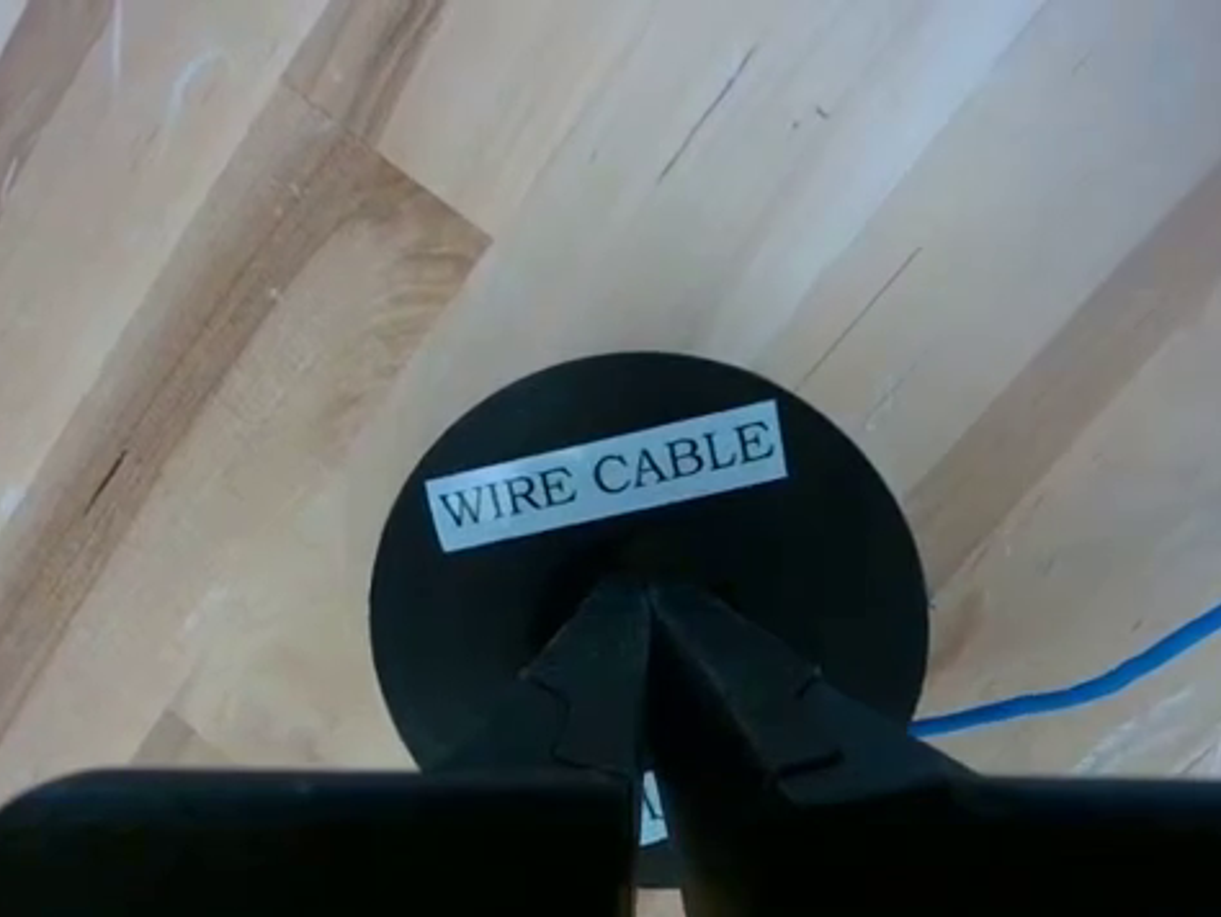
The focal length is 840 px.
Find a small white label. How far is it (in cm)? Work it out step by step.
Location: (709, 454)
Edges: (433, 519), (779, 439)
Apparent size = √((779 - 433)² + (519 - 439)²) = 355 px
Actual size ≈ 5.0 cm
Distance from the camera = focal length × actual size / apparent size = 840 × 5.0 / 355 = 11.8 cm
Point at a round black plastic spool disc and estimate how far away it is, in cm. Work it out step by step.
Location: (789, 544)
Edges: (373, 574), (904, 523)
Apparent size = √((904 - 373)² + (574 - 523)²) = 533 px
Actual size ≈ 7.6 cm
Distance from the camera = focal length × actual size / apparent size = 840 × 7.6 / 533 = 12.0 cm
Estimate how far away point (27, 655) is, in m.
0.143
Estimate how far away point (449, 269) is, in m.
0.130
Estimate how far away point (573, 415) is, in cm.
11.7
